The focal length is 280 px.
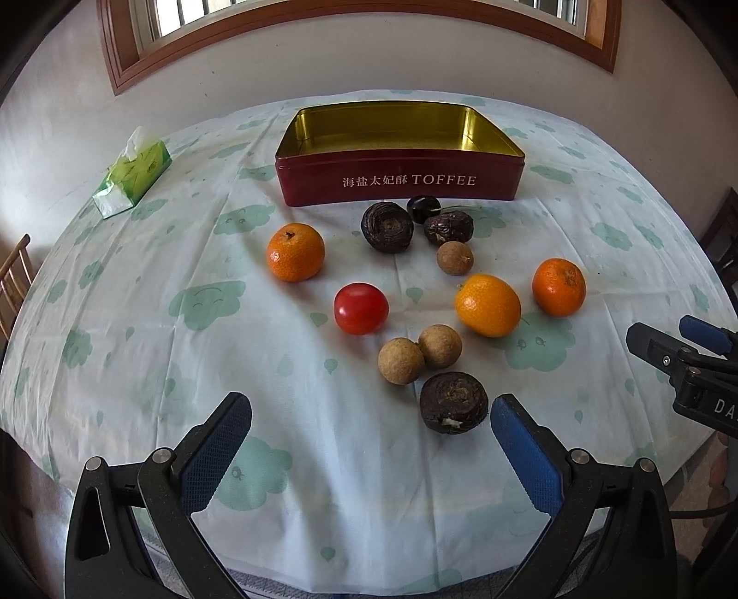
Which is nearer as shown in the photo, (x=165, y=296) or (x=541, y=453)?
(x=541, y=453)

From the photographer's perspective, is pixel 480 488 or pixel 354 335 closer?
pixel 480 488

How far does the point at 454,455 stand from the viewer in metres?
0.13

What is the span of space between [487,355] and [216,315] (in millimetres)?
183

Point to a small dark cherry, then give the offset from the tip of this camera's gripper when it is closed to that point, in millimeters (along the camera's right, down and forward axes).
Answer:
(423,208), offset (41, -116, 79)

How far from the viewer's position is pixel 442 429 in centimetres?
12.4

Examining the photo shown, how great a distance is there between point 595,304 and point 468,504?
0.18 meters

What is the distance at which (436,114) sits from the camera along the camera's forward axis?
0.31 m

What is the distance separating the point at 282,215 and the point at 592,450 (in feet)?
0.99

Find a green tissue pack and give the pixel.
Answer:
[134, 178]

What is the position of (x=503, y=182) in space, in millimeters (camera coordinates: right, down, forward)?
(124, -122, 227)

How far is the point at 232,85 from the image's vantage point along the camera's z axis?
0.51 meters

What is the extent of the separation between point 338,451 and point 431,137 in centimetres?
38.3

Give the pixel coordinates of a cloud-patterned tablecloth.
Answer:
[139, 323]

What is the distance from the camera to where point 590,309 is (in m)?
0.17

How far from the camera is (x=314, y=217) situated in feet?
0.77

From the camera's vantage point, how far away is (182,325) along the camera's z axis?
0.18 meters

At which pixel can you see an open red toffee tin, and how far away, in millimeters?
[400, 182], 230 millimeters

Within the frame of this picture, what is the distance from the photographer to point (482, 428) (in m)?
0.14

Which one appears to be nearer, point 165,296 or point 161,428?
point 161,428

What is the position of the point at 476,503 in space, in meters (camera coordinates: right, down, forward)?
(0.053, 0.098, 0.113)

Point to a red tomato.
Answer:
[361,308]
